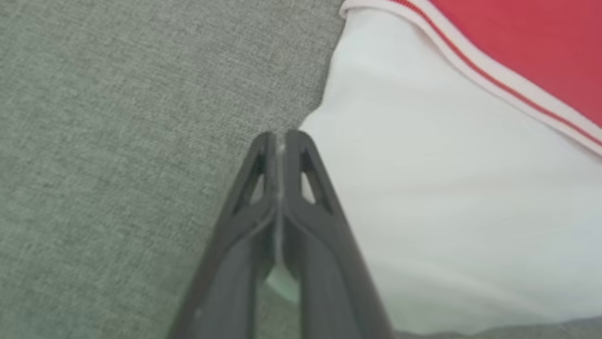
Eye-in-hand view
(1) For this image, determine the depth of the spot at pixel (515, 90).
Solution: 164 mm
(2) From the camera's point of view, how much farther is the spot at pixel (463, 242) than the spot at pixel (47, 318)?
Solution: 30 mm
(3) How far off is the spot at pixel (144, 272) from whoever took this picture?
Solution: 116 mm
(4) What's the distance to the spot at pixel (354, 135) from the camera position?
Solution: 142 mm
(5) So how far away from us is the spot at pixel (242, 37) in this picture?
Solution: 150 mm
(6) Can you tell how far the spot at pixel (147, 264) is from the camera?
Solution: 116 mm
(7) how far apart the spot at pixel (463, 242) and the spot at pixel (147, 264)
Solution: 90 mm
